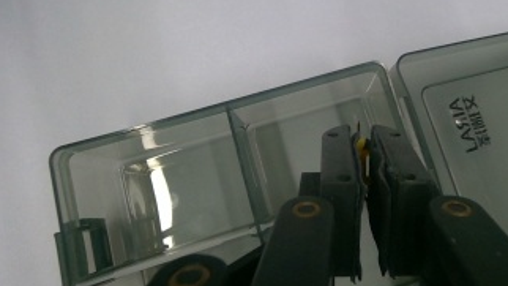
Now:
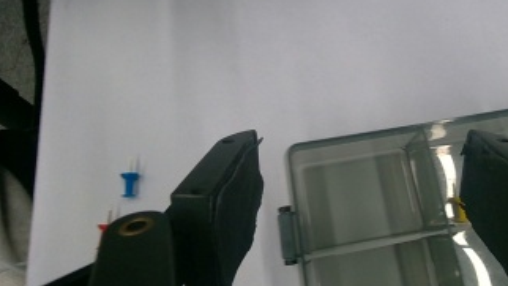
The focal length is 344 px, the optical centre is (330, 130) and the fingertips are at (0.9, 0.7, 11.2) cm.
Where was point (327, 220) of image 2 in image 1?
[153, 225]
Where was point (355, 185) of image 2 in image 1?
[187, 178]
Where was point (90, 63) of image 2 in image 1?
out of view
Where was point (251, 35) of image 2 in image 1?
[50, 8]
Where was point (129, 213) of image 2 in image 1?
out of view
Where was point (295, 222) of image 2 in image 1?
[75, 241]
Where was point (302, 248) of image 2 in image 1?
[73, 277]
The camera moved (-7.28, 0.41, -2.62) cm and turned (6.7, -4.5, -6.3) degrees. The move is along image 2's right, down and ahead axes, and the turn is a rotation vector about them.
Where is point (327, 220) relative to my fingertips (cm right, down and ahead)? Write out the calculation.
Same point in image 1: (153, 225)
Lens distortion: small
Corrected for the turn = (153, 225) rotated by (-6.7, 4.5, 6.3) degrees = (169, 246)
Disparity in x = 169 - 327 = -158 px
Pixels from centre = 169 - 330 = -161 px
Depth = (focal length * move right - pixels from centre * move ahead) / disparity = (344 * (-7.28) - (-161) * (-2.62)) / (-158) = (-2504.32 - 421.82) / (-158) = -2926.14 / (-158) = 18.5 cm
Right of the camera = (x - centre x) * depth / focal length = (327 - 330) * 18.5 / 344 = -0.2 cm
Down from the camera = (y - centre y) * depth / focal length = (220 - 130) * 18.5 / 344 = 4.8 cm
Offset = (right, down, depth) - fingertips = (-0.2, 4.8, 18.5) - (0.9, 0.7, 11.2) = (-1.1, 4.1, 7.3) cm
Between the fingers? no
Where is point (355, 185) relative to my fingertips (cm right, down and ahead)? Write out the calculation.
Same point in image 1: (187, 178)
Lens distortion: small
Corrected for the turn = (187, 178) rotated by (-6.7, 4.5, 6.3) degrees = (209, 203)
Disparity in x = 209 - 355 = -146 px
Pixels from centre = 209 - 330 = -121 px
Depth = (focal length * move right - pixels from centre * move ahead) / disparity = (344 * (-7.28) - (-121) * (-2.62)) / (-146) = (-2504.32 - 317.02) / (-146) = -2821.34 / (-146) = 19.3 cm
Right of the camera = (x - centre x) * depth / focal length = (355 - 330) * 19.3 / 344 = 1.4 cm
Down from the camera = (y - centre y) * depth / focal length = (185 - 130) * 19.3 / 344 = 3.1 cm
Offset = (right, down, depth) - fingertips = (1.4, 3.1, 19.3) - (0.9, 0.7, 11.2) = (0.5, 2.4, 8.1) cm
Between the fingers? no
